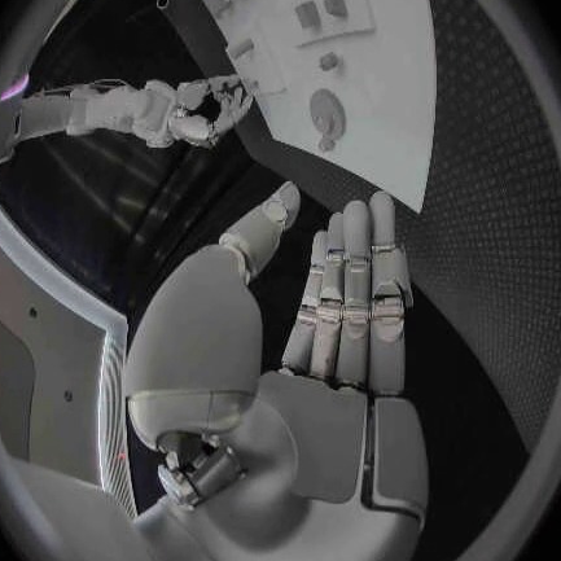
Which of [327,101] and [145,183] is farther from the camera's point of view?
[145,183]

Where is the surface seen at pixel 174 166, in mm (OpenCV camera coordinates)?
(-894, -769, 1198)

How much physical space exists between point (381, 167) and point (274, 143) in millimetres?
365

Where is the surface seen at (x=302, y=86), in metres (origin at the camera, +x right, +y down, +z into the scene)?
(0.036, -0.234, 0.202)

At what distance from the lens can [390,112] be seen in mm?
128

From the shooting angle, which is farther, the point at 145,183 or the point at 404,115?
the point at 145,183

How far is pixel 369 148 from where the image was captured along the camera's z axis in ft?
0.617

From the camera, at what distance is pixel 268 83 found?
235 mm

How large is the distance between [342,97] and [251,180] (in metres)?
1.483

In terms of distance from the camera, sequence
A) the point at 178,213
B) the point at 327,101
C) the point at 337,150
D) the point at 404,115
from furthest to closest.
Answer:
the point at 178,213
the point at 337,150
the point at 327,101
the point at 404,115

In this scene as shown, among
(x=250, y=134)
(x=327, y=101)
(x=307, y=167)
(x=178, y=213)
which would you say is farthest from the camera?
(x=178, y=213)

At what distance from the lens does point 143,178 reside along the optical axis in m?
1.102

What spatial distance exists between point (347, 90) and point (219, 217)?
1464 millimetres

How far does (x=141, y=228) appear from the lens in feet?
4.390

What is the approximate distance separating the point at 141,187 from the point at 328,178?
158.1 centimetres

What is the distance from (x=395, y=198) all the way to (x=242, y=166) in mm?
1620

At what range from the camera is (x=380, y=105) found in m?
0.132

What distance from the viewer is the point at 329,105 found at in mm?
178

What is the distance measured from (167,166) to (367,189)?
1561mm

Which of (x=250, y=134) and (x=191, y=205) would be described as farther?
(x=191, y=205)

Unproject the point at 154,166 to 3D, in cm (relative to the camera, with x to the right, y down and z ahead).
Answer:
(-103.5, -75.0, 110.5)

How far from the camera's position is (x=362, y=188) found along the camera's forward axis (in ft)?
0.858

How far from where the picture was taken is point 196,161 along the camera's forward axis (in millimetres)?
1275
